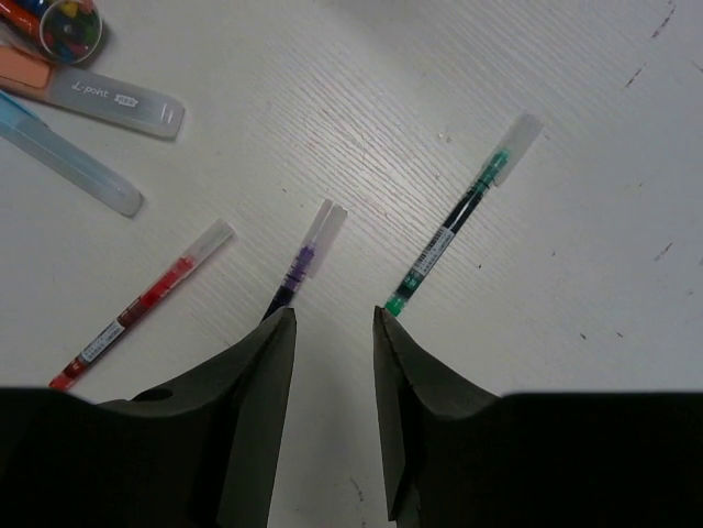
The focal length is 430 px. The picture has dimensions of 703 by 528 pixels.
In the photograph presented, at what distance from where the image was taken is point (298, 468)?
0.835 feet

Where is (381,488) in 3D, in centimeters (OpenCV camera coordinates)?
(1.8, 13.0, 25.4)

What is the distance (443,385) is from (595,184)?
0.223m

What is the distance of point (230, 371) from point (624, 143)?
0.264 meters

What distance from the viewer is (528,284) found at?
0.827 ft

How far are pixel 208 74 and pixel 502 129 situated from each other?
0.177 meters

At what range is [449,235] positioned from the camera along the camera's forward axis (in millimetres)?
247

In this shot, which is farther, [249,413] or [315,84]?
[315,84]

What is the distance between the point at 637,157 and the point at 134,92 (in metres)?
0.295

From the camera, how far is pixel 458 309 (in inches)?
9.95

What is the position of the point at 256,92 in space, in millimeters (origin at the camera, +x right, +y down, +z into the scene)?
(-57, -105, 254)

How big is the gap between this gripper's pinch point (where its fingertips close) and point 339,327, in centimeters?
10.6

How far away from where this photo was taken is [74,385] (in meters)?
0.256

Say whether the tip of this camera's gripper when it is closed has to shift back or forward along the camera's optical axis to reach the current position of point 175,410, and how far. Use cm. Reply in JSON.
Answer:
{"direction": "back", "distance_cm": 8.7}

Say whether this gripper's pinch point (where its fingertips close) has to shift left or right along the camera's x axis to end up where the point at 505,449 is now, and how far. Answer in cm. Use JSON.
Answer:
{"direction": "right", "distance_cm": 1.9}

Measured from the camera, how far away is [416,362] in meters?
0.097

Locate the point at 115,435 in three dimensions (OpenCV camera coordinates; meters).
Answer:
(-0.024, 0.017, 0.044)

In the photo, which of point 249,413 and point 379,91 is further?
point 379,91

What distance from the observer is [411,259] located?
25.3 centimetres

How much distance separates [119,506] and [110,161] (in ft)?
0.846

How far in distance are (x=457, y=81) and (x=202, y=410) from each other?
9.64 inches

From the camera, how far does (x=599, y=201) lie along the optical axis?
25.1 cm

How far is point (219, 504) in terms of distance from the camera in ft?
0.233

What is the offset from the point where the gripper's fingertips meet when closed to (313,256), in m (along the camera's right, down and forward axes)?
(-0.016, -0.025, 0.102)
